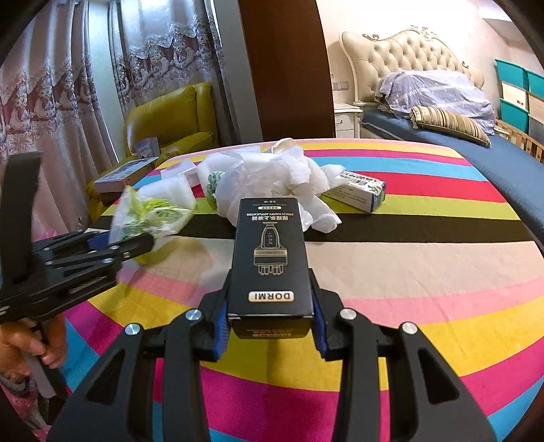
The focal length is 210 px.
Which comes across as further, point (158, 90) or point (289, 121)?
point (158, 90)

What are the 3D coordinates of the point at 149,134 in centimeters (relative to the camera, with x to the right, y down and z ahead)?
(-96.3, -70.1, 134.8)

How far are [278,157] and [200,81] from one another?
177.3 cm

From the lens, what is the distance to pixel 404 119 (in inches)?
44.05

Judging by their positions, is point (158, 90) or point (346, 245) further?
point (158, 90)

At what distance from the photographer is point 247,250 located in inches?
4.29

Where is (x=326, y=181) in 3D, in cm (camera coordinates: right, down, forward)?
(5.3, -4.1, 19.8)

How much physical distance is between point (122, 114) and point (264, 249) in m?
2.172

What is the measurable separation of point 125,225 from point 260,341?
16.1 cm

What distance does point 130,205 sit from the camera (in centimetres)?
17.1

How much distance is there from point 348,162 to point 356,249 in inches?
7.91

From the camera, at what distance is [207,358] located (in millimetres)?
62

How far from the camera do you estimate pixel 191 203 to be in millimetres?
279

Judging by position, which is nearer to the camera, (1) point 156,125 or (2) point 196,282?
(2) point 196,282

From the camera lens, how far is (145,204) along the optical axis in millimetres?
184

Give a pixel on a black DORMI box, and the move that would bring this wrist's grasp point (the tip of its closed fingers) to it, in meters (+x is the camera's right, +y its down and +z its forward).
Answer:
[270, 258], offset (-0.002, -0.019, -0.024)

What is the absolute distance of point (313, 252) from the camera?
18.9 cm

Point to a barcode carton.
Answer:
(360, 192)

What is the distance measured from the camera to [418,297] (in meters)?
0.128
